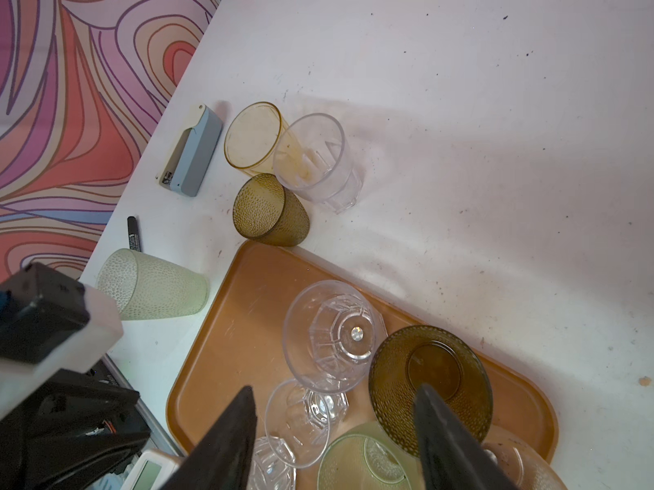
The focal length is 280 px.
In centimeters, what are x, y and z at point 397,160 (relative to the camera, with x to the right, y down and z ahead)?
(8.7, -9.7, 33.7)

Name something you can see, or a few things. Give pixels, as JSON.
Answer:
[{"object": "olive-brown glass", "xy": [431, 378]}]

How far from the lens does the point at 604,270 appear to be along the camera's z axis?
0.232 metres

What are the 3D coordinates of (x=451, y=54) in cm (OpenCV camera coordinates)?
(15.7, -22.4, 34.2)

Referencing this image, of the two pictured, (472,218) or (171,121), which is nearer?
(472,218)

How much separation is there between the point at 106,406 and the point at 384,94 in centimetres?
41.9

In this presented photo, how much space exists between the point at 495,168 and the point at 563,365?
182mm

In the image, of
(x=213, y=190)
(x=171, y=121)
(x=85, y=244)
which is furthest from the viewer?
(x=85, y=244)

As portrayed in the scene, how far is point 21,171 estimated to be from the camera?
0.498m

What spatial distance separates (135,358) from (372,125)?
491 millimetres

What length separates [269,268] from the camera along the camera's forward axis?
0.371 meters

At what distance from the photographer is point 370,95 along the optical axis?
37.8cm

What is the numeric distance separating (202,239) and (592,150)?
49.4cm

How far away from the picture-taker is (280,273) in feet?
1.190

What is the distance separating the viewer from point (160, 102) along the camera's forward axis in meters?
0.631

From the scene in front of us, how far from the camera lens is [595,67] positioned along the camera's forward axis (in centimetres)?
27.2

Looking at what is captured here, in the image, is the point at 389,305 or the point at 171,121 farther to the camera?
the point at 171,121

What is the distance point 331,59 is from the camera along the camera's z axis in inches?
16.71
